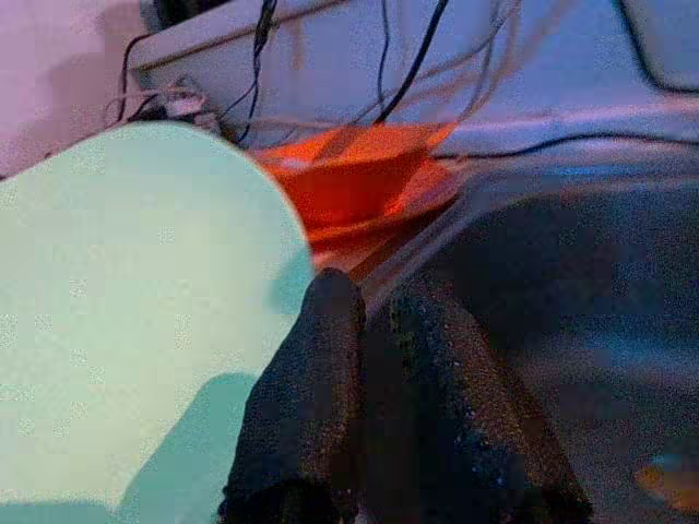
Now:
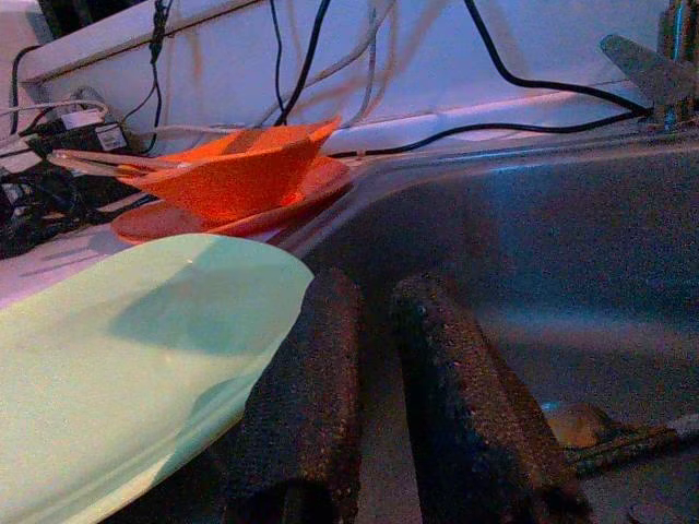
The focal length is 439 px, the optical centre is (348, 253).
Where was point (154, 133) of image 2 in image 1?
[248, 124]
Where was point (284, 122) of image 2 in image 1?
[383, 122]
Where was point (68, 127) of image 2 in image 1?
[169, 114]
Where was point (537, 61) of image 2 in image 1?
[684, 64]
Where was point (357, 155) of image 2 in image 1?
[458, 158]
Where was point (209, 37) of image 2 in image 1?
[313, 29]
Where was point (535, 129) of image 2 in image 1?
[672, 142]
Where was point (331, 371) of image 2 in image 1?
on the gripper
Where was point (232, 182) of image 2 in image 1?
[341, 187]
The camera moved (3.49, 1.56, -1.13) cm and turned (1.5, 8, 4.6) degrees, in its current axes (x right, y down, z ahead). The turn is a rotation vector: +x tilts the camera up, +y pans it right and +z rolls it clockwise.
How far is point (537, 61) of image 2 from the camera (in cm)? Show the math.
In image 1: (684, 64)
Lens distortion: small
With the camera's turn undone = (684, 64) rotated by (-1.5, -8, -4.6) degrees = (579, 72)
Disparity in x = 579 − 537 = 42 px
Pixels from centre = 579 − 348 = 231 px
Depth = (focal length × move right − pixels from centre × move ahead) / disparity = (439 × 3.49 − 231 × (-1.13)) / 42 = (1532.11 − (-261.03)) / 42 = 1793.14 / 42 = 42.7 cm
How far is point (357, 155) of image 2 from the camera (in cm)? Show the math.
In image 1: (458, 158)
Lens distortion: small
With the camera's turn undone = (458, 158) rotated by (-1.5, -8, -4.6) degrees = (387, 166)
Disparity in x = 387 − 357 = 30 px
Pixels from centre = 387 − 348 = 39 px
Depth = (focal length × move right − pixels from centre × move ahead) / disparity = (439 × 3.49 − 39 × (-1.13)) / 30 = (1532.11 − (-44.07)) / 30 = 1576.18 / 30 = 52.5 cm
